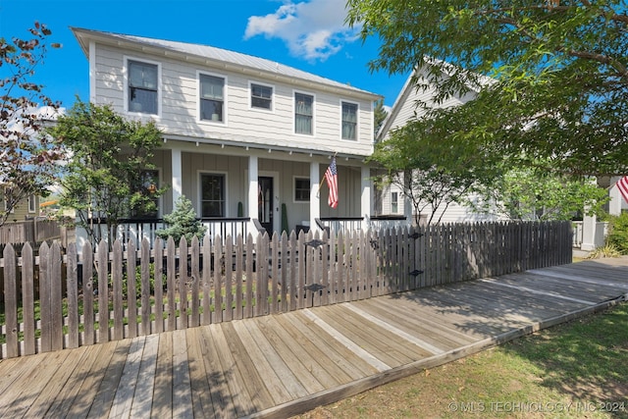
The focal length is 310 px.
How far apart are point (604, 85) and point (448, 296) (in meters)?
3.99

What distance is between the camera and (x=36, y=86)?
17.0 feet

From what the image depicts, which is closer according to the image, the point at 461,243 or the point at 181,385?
the point at 181,385

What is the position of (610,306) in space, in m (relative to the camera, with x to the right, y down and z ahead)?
(5.08, 1.66, 5.23)

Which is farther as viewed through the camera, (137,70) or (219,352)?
(137,70)

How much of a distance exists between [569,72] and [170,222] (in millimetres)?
7228

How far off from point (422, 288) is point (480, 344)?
2510mm

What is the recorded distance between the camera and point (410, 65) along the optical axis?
12.6ft

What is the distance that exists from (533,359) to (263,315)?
3.40 metres

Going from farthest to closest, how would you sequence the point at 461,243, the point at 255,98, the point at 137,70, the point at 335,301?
the point at 255,98
the point at 137,70
the point at 461,243
the point at 335,301

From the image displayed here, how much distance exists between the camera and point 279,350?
3443mm

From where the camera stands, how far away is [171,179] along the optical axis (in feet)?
32.2

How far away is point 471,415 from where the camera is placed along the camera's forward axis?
248cm

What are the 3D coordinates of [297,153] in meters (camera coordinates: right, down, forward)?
(-0.51, -1.75, 9.57)

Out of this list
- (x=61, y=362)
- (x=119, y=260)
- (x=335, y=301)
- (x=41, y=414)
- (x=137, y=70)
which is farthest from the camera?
(x=137, y=70)

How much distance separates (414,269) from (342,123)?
7441 mm

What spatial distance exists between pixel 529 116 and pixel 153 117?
895 cm

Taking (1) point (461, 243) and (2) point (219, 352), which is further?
(1) point (461, 243)

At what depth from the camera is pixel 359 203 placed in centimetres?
1305

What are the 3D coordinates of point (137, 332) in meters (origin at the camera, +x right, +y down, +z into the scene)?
(-2.22, 1.55, 3.86)

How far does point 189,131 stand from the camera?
9141mm

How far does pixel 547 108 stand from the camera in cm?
270

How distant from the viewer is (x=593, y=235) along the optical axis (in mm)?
11680
